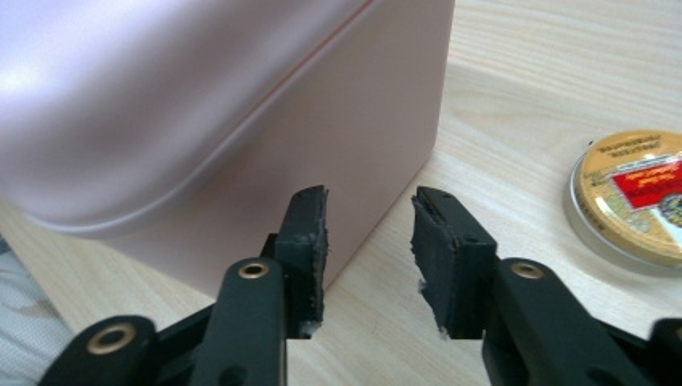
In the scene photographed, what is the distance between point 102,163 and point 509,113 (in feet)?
0.734

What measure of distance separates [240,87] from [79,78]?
28 millimetres

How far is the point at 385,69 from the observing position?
100mm

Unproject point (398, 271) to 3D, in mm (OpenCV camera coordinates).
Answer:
(30, 41, 182)

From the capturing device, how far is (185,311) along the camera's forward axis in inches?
7.28

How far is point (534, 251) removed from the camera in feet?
0.577

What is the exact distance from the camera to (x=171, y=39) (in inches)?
2.51

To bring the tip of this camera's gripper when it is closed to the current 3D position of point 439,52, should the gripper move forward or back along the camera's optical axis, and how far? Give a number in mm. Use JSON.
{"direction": "forward", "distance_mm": 32}

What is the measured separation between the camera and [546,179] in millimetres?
195

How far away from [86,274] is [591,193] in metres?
0.277

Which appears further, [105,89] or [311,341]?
[311,341]

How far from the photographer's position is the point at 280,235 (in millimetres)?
73

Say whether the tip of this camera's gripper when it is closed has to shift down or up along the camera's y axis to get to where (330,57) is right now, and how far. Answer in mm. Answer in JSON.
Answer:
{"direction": "up", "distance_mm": 43}

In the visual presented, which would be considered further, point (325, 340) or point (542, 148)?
point (542, 148)

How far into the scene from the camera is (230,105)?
7.4 centimetres

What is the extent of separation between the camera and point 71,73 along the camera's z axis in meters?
0.061

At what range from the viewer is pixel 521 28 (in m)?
0.261

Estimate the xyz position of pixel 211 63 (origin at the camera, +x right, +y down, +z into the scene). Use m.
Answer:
(-0.026, -0.026, 0.070)

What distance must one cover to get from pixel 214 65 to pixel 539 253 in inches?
6.81

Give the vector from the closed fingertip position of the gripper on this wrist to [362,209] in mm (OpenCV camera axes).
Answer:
(2, 2, 55)

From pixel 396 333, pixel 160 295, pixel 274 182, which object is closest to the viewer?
pixel 274 182

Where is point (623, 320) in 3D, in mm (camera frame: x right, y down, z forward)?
(126, 57, 154)

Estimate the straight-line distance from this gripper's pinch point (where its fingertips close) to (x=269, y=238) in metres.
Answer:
0.038

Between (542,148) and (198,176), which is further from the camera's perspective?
(542,148)

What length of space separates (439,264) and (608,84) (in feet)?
0.730

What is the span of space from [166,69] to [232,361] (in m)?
0.053

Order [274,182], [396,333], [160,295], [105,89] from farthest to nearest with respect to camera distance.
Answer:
[160,295] → [396,333] → [274,182] → [105,89]
